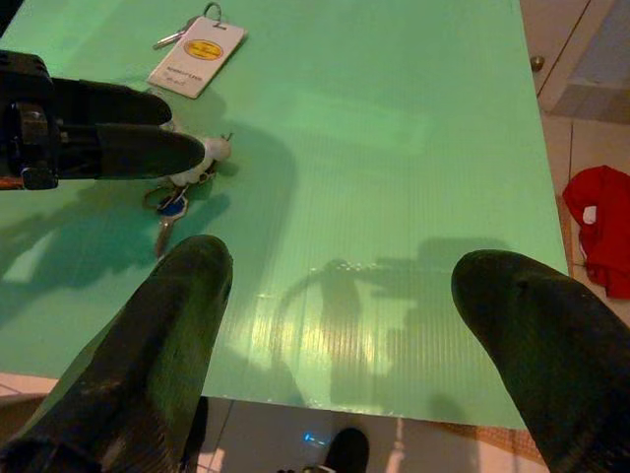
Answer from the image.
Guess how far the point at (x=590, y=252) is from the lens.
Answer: 77.1 cm
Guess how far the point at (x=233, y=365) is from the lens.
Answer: 20.9 cm
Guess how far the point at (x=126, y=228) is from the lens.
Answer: 25.2 cm
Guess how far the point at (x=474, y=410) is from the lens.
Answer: 18.5 cm
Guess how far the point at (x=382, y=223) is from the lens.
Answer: 23.6 cm
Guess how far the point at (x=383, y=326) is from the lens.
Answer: 20.9 cm
